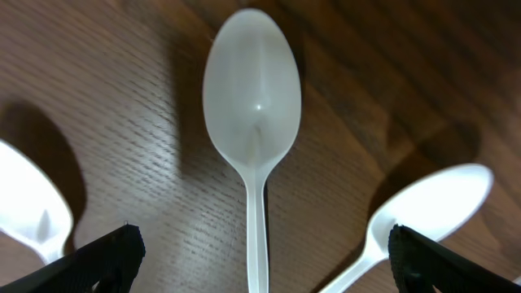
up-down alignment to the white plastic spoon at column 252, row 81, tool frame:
up 0.05 m
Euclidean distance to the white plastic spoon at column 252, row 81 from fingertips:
0.06 m
